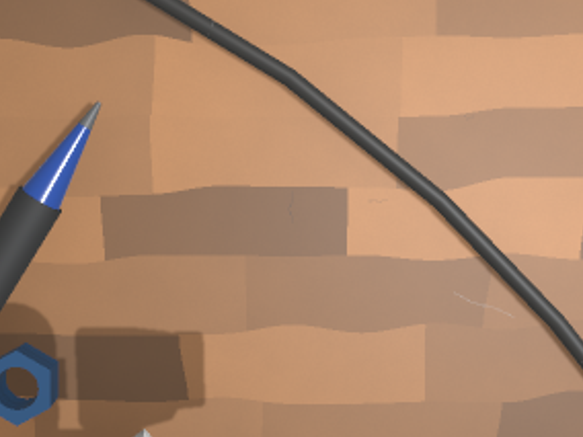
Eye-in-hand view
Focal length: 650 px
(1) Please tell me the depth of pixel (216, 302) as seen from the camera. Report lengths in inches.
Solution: It's 7.5 inches away.
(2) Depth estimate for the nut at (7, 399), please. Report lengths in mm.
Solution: It's roughly 177 millimeters from the lens.
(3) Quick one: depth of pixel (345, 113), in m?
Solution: Estimated at 0.188 meters.
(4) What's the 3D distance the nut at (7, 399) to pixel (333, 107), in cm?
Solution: Estimated: 12.6 centimeters.
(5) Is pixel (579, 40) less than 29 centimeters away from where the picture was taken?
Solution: Yes
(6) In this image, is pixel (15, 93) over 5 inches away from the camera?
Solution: Yes
